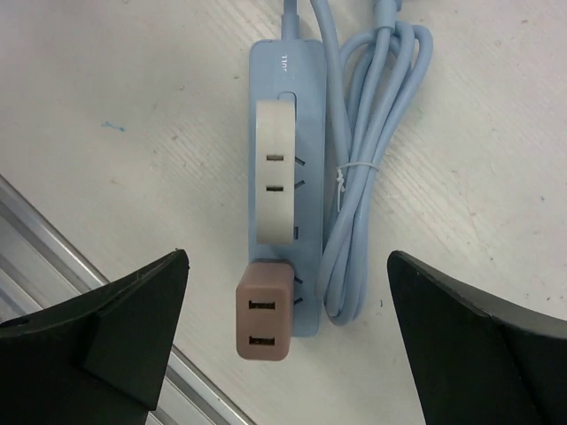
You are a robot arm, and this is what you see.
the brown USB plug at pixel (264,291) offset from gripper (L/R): Left 1.1 centimeters.
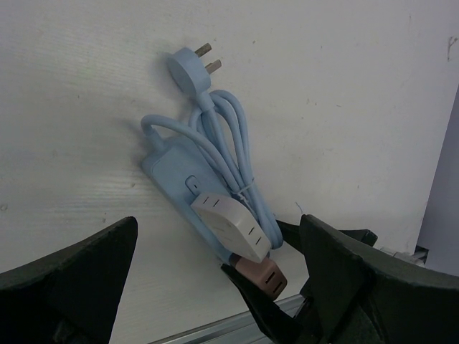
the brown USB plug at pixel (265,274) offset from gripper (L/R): Right 3.6 centimeters.
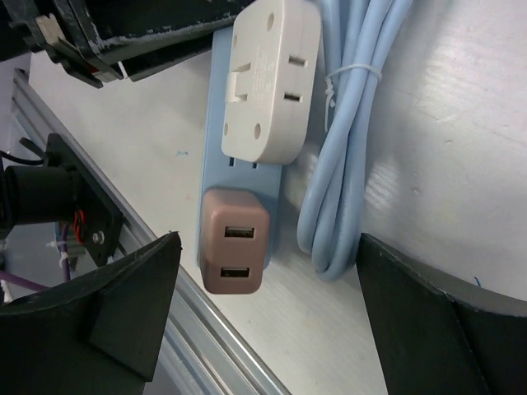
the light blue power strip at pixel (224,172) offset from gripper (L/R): Left 2.2 centimeters.
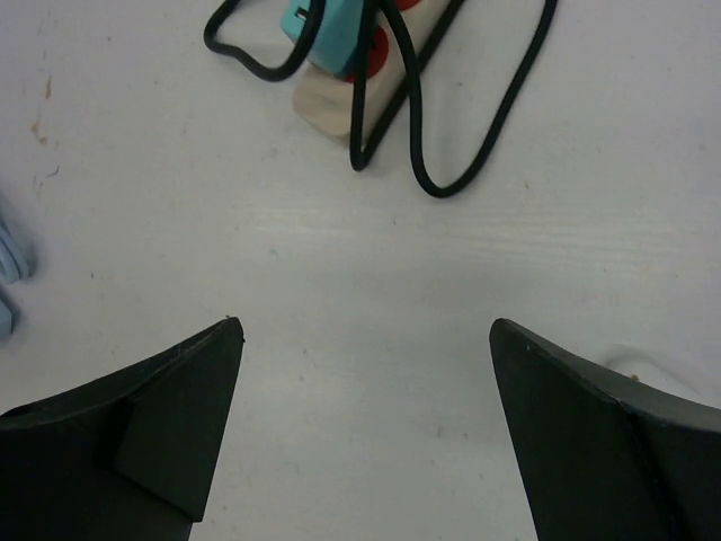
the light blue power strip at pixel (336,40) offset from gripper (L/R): Left 1.6 centimeters.
